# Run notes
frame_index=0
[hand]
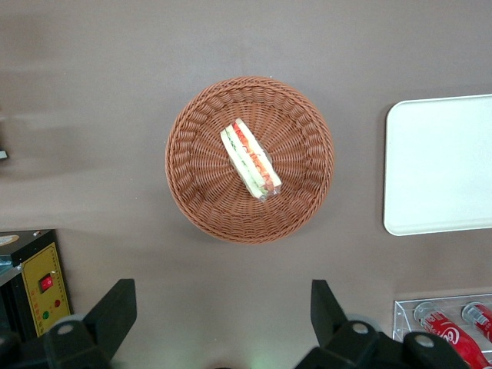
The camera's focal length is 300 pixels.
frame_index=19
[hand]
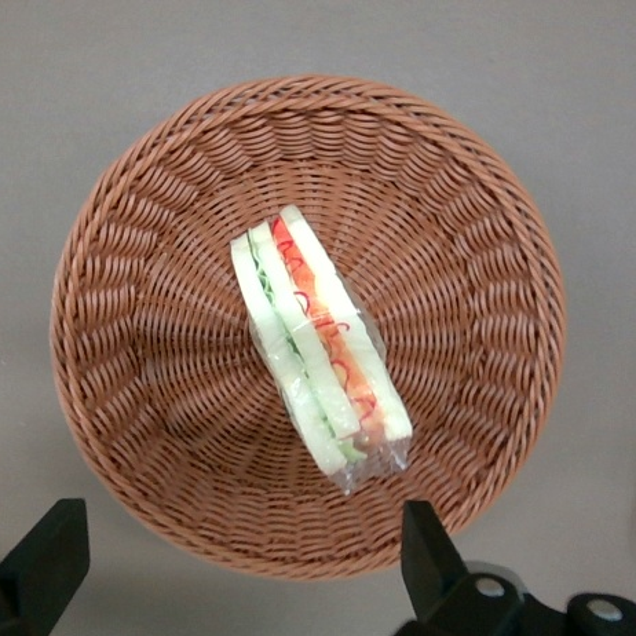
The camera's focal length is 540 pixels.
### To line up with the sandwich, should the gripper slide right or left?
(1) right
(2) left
(1)

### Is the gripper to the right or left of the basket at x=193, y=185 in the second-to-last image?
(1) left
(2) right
(2)

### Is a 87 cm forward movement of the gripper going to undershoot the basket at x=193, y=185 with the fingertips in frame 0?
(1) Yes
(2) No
(2)

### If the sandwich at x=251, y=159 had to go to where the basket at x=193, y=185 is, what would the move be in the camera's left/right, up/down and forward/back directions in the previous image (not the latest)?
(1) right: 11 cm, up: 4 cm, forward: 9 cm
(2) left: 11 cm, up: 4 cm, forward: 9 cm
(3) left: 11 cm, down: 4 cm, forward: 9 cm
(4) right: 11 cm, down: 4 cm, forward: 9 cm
(3)

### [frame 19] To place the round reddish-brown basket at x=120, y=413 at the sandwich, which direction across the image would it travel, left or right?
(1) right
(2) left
(1)

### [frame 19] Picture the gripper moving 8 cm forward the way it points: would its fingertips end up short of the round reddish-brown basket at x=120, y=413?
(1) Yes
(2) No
(1)

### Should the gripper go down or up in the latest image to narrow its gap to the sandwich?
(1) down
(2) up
(2)

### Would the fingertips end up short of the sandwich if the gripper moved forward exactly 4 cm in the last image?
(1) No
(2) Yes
(2)

